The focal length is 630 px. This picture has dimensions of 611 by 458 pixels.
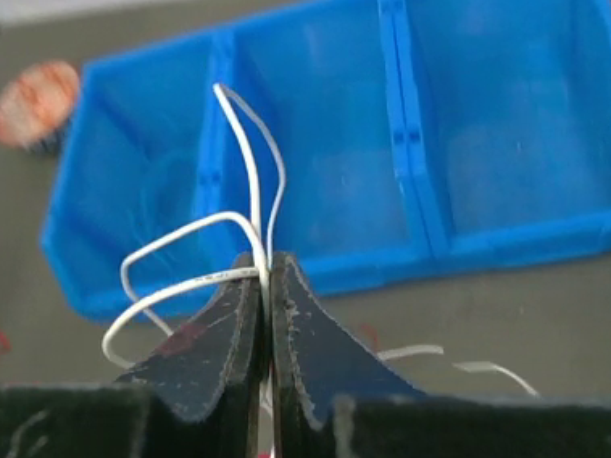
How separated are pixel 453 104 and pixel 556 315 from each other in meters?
0.213

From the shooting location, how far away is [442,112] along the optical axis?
0.574 meters

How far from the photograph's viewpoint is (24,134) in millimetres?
730

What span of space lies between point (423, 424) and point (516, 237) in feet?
1.396

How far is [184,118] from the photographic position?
65.8 centimetres

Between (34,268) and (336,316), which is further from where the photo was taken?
(34,268)

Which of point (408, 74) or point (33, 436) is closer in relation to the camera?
point (33, 436)

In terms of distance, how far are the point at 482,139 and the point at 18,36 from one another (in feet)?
2.308

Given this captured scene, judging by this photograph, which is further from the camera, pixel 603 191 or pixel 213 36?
pixel 213 36

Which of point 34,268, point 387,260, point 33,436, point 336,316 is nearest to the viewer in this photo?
point 33,436

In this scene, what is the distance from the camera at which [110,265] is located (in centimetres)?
58.0

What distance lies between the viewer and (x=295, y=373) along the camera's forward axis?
83mm

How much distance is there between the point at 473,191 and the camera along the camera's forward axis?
0.525 meters

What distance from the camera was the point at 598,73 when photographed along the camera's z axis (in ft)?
1.529

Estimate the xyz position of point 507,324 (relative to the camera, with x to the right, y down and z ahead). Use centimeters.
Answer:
(14.6, 6.9, 46.9)

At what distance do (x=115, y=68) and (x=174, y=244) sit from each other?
18.0 centimetres

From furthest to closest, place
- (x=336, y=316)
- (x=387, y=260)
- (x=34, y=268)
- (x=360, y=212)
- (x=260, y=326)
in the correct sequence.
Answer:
(x=34, y=268) → (x=360, y=212) → (x=336, y=316) → (x=387, y=260) → (x=260, y=326)

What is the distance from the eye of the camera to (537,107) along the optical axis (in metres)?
0.544

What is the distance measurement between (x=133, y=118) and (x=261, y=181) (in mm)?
181

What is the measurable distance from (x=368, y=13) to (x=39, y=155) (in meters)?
0.433

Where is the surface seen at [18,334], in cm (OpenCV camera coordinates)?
(-28.1, 10.3, 61.6)

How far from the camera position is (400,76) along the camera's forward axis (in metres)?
0.467

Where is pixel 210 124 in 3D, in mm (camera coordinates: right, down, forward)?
(-77, -85, 508)
